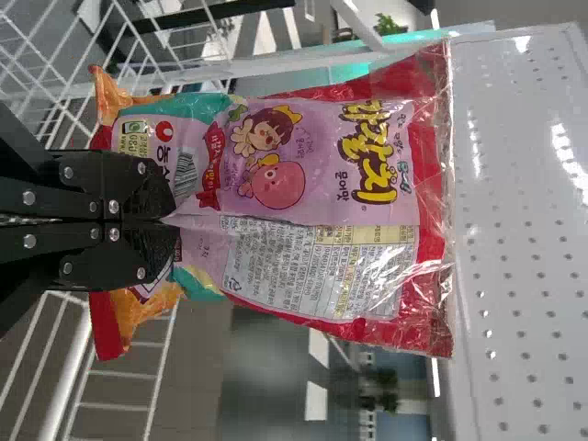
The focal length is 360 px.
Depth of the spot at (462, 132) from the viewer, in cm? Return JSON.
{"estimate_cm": 38.0}
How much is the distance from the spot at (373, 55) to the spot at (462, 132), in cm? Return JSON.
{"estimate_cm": 17.2}
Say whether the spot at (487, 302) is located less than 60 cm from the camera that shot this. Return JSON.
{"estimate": true}
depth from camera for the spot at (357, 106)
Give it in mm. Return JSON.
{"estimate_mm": 191}
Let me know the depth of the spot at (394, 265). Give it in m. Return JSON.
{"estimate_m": 0.183}
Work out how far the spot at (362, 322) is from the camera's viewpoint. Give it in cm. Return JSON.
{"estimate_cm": 19.4}
